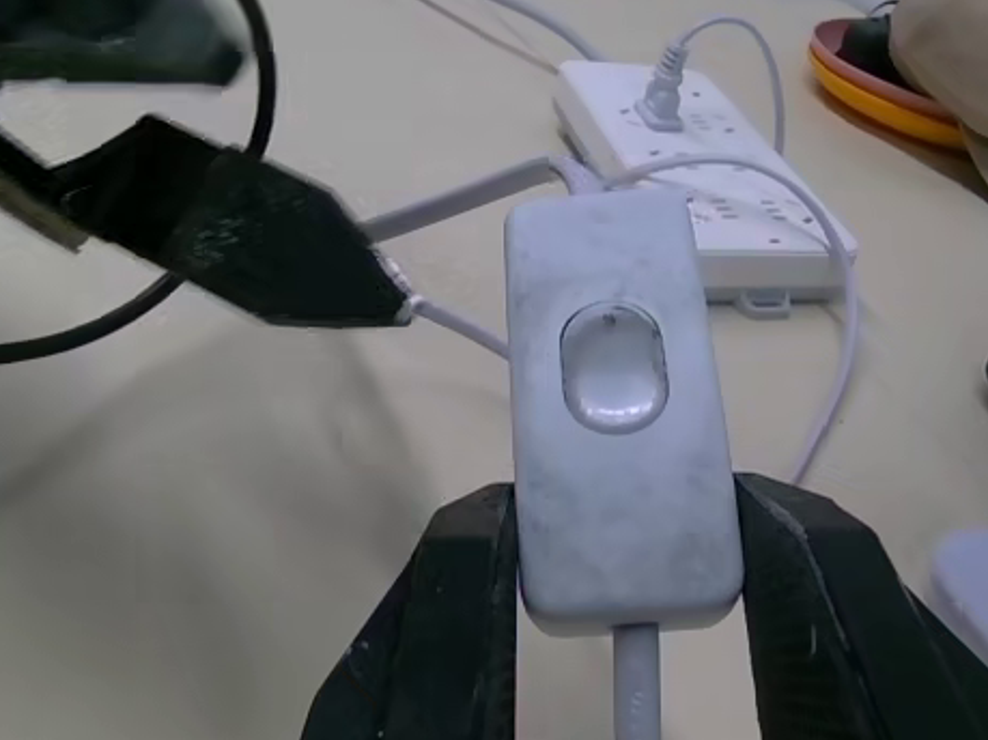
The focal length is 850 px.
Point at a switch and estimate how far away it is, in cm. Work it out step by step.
Location: (618, 422)
Edges: (603, 192), (634, 623)
Apparent span = sqrt((634 - 603)^2 + (623 - 192)^2) = 432 px
True span: about 5.2 cm
Distance from the camera = focal length * true span / apparent span = 850 * 5.2 / 432 = 10.2 cm
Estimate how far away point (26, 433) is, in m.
0.234
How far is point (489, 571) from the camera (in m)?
0.074
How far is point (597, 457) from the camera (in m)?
0.092
